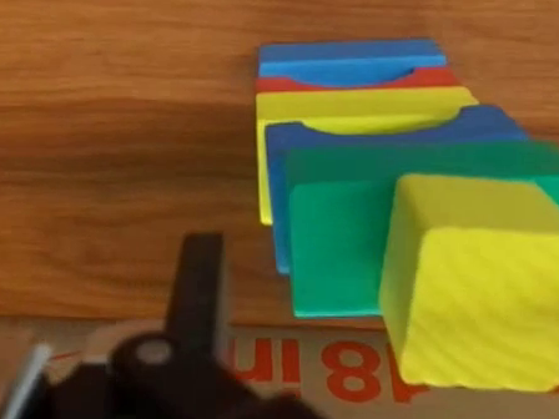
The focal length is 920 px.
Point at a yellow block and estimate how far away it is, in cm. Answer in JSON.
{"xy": [487, 252], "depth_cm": 15.0}
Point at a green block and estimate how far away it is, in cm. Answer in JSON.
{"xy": [337, 177], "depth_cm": 18.3}
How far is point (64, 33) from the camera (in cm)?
31.5
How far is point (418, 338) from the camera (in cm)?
15.7
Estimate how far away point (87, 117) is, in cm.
32.6
